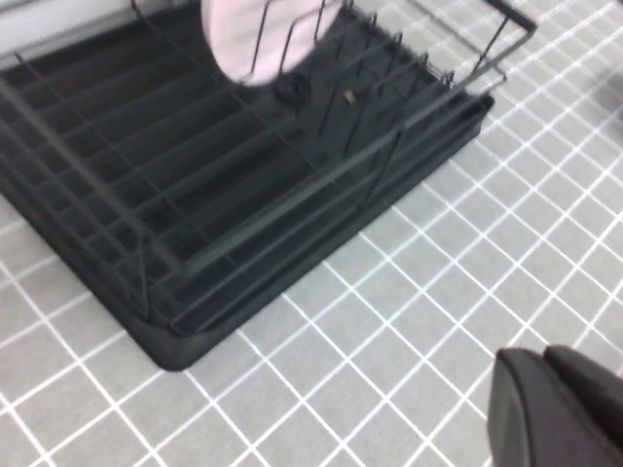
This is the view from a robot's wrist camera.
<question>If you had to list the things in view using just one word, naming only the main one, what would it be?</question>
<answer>Rack</answer>
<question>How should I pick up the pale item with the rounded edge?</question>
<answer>Hold it by its edge and lift it gently straight up.</answer>
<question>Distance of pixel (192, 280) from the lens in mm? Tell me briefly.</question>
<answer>420 millimeters.</answer>
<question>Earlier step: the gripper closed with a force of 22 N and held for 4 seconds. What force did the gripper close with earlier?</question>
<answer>22 N</answer>
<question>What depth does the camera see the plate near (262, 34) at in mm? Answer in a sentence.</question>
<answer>The camera is 522 millimeters from the plate near (262, 34).</answer>
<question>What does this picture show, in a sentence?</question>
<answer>A black dish rack holding a pale pink plate-like item sits on a grey tiled surface, with part of a dark gripper at the lower right.</answer>
